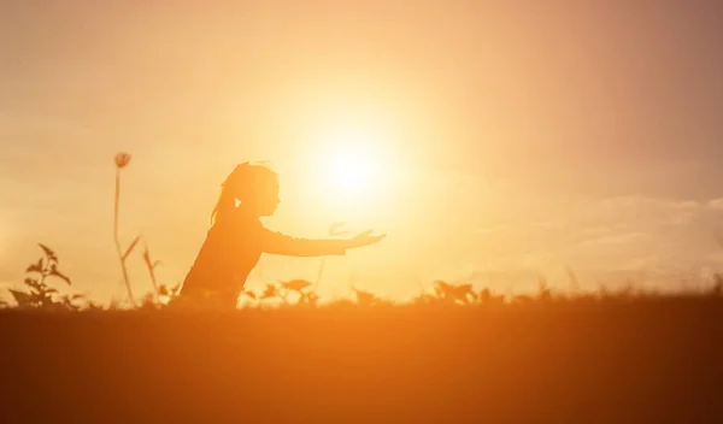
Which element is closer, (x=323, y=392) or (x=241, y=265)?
(x=323, y=392)

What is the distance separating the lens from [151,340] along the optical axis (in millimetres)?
3783

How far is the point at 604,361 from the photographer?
11.2ft

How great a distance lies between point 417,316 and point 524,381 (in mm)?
561

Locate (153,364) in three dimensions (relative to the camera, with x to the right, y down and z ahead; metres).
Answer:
(-1.02, 0.74, 3.76)

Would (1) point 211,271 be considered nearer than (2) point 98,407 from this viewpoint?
No

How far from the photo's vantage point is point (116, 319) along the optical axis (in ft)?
12.5

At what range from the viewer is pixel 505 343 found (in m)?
3.53

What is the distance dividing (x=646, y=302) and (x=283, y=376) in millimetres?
1701

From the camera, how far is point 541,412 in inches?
135

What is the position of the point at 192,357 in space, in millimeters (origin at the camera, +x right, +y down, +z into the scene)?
(-817, 701, 3713)

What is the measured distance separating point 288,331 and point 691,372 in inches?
71.6

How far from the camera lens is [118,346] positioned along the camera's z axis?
150 inches

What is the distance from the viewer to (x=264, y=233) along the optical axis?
823 cm

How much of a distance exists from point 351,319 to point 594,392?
1135mm

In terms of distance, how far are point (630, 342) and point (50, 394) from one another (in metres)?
2.85

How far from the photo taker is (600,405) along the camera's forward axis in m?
3.40

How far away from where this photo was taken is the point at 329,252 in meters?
7.51

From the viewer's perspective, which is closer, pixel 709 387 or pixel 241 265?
pixel 709 387

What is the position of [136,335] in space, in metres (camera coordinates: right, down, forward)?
(-1.11, 0.61, 3.80)

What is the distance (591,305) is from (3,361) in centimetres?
297
